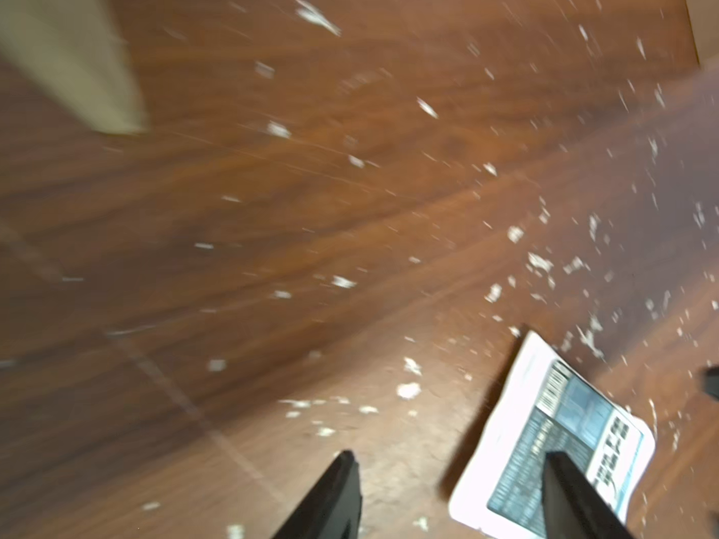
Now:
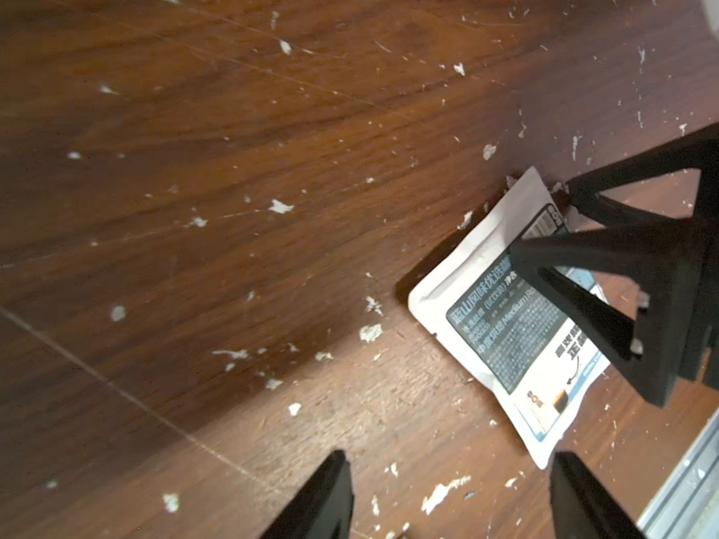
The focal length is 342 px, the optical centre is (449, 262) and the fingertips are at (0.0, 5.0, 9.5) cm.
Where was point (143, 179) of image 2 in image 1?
[245, 261]
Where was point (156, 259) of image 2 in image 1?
[248, 323]
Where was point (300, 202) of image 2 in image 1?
[359, 279]
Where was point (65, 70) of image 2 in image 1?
[205, 187]
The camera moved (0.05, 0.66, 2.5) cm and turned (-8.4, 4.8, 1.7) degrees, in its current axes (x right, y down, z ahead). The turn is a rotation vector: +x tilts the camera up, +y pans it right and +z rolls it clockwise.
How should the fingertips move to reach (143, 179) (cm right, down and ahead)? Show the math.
In image 1: (245, 261)
Lens distortion: small
With the camera's turn undone = (245, 261) rotated by (8.4, -4.8, -1.7) degrees = (201, 216)
Parallax in x = 201 − 143 = 58 px
Pixels from centre = 201 − 449 = -248 px
Depth = (focal length × move right − pixels from centre × move ahead) / parallax = (342 × 0.05 − (-248) × 2.5) / 58 = (17.1 − (-620)) / 58 = 637.1 / 58 = 11.0 cm
Right of the camera = (x − centre x) × depth / focal length = (143 − 449) × 11.0 / 342 = -9.8 cm
Down from the camera = (y − centre y) × depth / focal length = (179 − 262) × 11.0 / 342 = -2.7 cm
From the fingertips = (right, down, depth) − fingertips = (-9.8, -2.7, 11.0) − (0.0, 5.0, 9.5) = (-9.8, -7.7, 1.5) cm
Would the fingertips close on that exact spot? no
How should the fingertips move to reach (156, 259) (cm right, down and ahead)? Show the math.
In image 1: (248, 323)
Lens distortion: small
With the camera's turn undone = (248, 323) rotated by (8.4, -4.8, -1.7) degrees = (213, 281)
Parallax in x = 213 − 156 = 57 px
Pixels from centre = 213 − 449 = -236 px
Depth = (focal length × move right − pixels from centre × move ahead) / parallax = (342 × 0.05 − (-236) × 2.5) / 57 = (17.1 − (-590)) / 57 = 607.1 / 57 = 10.7 cm
Right of the camera = (x − centre x) × depth / focal length = (156 − 449) × 10.7 / 342 = -9.2 cm
Down from the camera = (y − centre y) × depth / focal length = (259 − 262) × 10.7 / 342 = -0.1 cm
From the fingertips = (right, down, depth) − fingertips = (-9.2, -0.1, 10.7) − (0.0, 5.0, 9.5) = (-9.2, -5.1, 1.2) cm
Would the fingertips close on that exact spot? no
